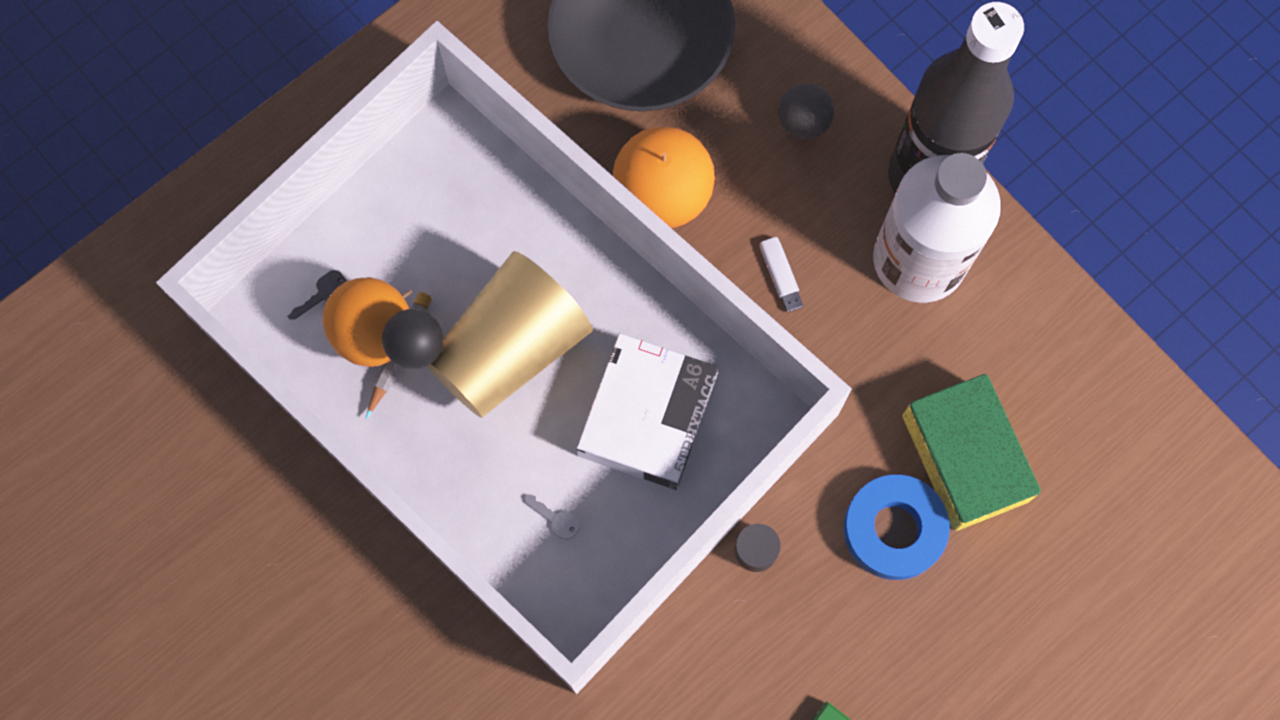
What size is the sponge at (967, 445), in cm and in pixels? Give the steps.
Actual size ≈ 8.9 cm
Endpoints: (943, 389), (998, 513)
Apparent size = √((998 - 943)² + (513 - 389)²) = 136 px
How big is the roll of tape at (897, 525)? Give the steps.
Actual size ≈ 7.1 cm
Endpoints: (859, 564), (933, 490)
Apparent size = √((933 - 859)² + (564 - 490)²) = 105 px
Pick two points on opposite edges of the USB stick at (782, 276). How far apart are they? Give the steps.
Actual size ≈ 5.3 cm
Endpoints: (768, 240), (795, 310)
Apparent size = √((795 - 768)² + (310 - 240)²) = 75 px
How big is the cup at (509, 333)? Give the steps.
Actual size ≈ 9.9 cm
Endpoints: (451, 392), (558, 285)
Apparent size = √((558 - 451)² + (392 - 285)²) = 151 px
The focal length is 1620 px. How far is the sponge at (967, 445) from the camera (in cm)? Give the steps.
Distance = focal length · actual size / apparent size = 1620 · 8.9 / 136 = 106.0 cm
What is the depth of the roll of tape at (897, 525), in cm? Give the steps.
Distance = focal length · actual size / apparent size = 1620 · 7.1 / 105 = 109.5 cm
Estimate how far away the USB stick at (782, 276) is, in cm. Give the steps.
Distance = focal length · actual size / apparent size = 1620 · 5.3 / 75 = 114.5 cm
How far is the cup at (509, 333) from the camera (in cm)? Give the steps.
Distance = focal length · actual size / apparent size = 1620 · 9.9 / 151 = 106.2 cm
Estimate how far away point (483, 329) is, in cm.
106.1
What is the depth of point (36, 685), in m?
1.072
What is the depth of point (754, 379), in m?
1.123
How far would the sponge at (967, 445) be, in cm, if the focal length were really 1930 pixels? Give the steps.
Distance = focal length · actual size / apparent size = 1930 · 8.9 / 136 = 126.3 cm
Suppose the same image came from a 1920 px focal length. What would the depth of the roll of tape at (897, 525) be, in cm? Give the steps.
Distance = focal length · actual size / apparent size = 1920 · 7.1 / 105 = 129.8 cm
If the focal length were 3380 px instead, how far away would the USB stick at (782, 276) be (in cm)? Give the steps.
Distance = focal length · actual size / apparent size = 3380 · 5.3 / 75 = 238.9 cm
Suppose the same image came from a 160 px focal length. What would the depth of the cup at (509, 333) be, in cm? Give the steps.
Distance = focal length · actual size / apparent size = 160 · 9.9 / 151 = 10.5 cm
